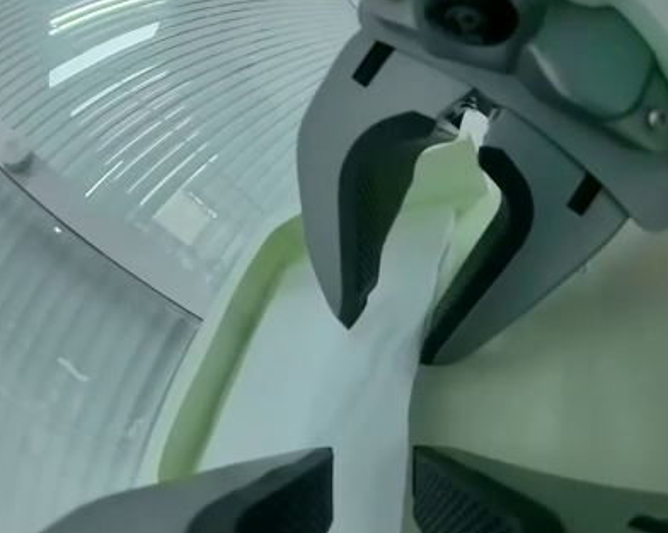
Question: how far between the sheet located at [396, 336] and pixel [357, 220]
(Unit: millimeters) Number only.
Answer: 68

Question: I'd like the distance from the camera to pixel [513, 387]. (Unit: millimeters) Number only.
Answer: 87

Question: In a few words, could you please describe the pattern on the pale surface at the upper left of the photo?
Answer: Rows of narrow parallel lines

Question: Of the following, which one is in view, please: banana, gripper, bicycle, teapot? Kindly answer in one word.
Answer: Gripper

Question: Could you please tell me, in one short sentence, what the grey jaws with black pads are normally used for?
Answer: They are normally used for gripping and holding objects.

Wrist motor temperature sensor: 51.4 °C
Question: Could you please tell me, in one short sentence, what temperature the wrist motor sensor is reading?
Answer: The wrist motor temperature sensor is reading 51.4 °C.

